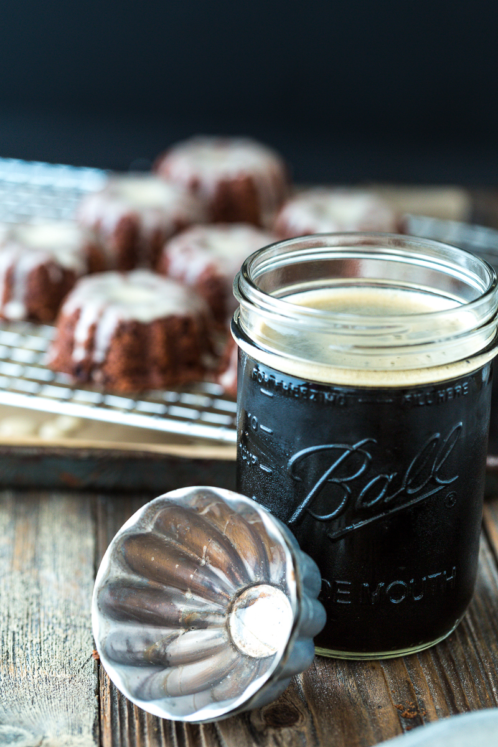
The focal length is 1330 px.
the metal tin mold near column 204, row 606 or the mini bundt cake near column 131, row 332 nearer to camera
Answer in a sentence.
Comparing the metal tin mold near column 204, row 606 and the mini bundt cake near column 131, row 332, the smaller distance from the camera belongs to the metal tin mold.
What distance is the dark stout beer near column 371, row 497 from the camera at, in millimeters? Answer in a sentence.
The dark stout beer near column 371, row 497 has a depth from the camera of 409 millimeters.
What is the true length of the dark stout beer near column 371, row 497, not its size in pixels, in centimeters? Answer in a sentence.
The true length of the dark stout beer near column 371, row 497, not its pixel size, is 10.7 centimeters.
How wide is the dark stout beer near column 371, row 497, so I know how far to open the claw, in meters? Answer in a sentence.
The width across the dark stout beer near column 371, row 497 works out to 0.067 meters.
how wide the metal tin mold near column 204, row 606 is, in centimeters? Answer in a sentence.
For the metal tin mold near column 204, row 606, the width is 7.3 centimeters.
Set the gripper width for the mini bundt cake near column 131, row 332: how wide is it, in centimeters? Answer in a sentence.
The mini bundt cake near column 131, row 332 is approximately 7.1 centimeters in width.
